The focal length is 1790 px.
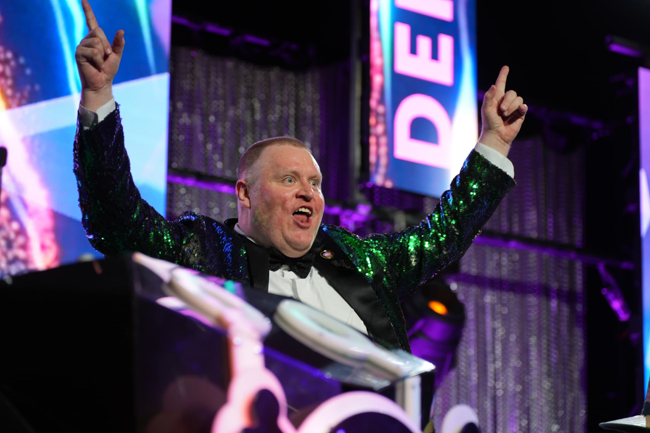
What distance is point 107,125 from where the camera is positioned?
130 inches

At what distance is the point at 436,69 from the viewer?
355 inches

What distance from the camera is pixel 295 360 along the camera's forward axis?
1.92 metres

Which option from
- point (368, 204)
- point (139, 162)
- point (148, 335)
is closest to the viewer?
point (148, 335)

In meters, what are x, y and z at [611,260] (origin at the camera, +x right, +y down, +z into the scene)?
(1.75, 0.27, 10.99)

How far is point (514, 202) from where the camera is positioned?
1090cm

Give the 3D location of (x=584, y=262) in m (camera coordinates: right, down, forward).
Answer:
(1.61, 0.28, 11.10)

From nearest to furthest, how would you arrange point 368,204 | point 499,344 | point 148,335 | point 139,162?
point 148,335
point 139,162
point 368,204
point 499,344

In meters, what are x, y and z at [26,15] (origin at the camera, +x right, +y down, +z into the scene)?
(-1.06, -0.71, 6.36)

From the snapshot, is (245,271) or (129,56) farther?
(129,56)

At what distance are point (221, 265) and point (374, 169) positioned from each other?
15.1 feet

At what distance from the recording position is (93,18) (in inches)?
131

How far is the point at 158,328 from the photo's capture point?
70.3 inches

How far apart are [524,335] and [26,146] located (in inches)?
208

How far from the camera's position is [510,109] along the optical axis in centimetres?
405

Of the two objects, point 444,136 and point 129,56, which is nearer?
point 129,56

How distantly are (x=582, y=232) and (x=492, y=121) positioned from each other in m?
7.34

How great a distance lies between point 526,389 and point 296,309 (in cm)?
878

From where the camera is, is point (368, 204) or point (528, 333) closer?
point (368, 204)

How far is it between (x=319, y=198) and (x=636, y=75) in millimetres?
6759

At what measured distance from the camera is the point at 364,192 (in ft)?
28.1

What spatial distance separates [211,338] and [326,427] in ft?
0.56

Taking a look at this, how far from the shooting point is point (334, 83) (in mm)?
9404
